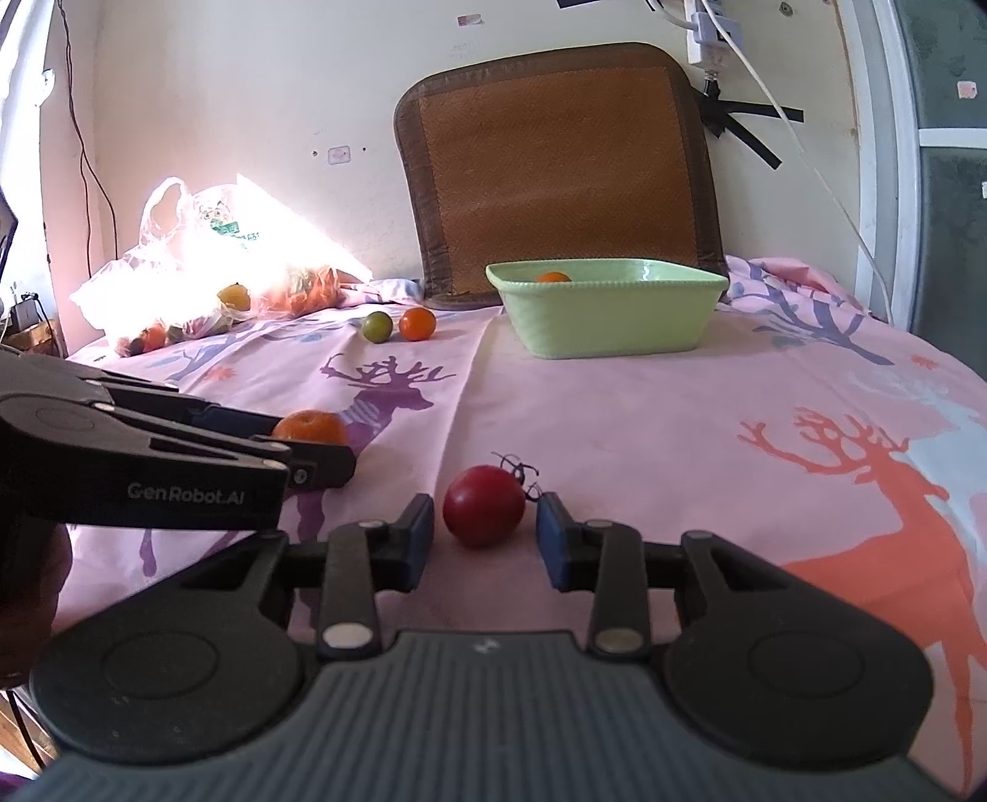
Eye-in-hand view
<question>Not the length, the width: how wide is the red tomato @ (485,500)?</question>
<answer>0.026 m</answer>
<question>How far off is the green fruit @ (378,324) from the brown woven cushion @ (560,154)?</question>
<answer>0.316 m</answer>
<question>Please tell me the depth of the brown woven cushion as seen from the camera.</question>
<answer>0.496 m</answer>
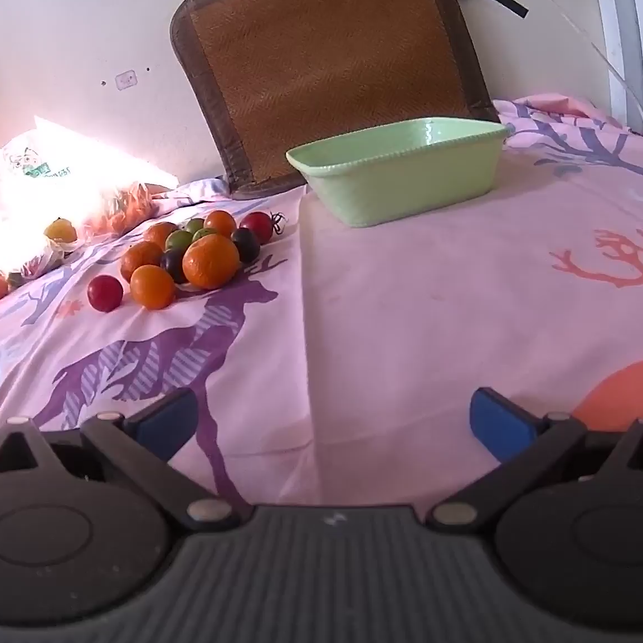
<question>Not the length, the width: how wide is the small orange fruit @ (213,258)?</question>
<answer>0.040 m</answer>
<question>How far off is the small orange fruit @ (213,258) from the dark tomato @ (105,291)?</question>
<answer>0.099 m</answer>
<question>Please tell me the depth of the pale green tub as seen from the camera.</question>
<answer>0.275 m</answer>
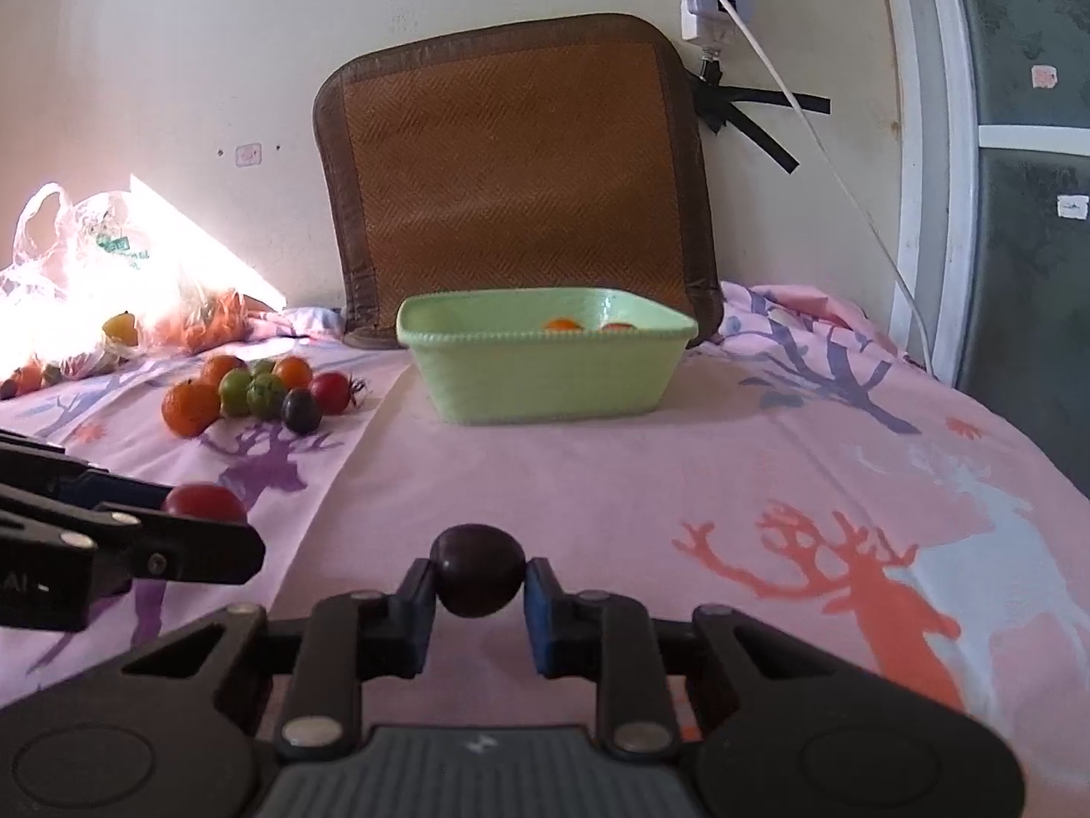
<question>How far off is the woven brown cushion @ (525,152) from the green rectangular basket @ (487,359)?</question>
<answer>0.323 m</answer>
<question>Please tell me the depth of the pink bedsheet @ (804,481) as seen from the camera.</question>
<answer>0.229 m</answer>
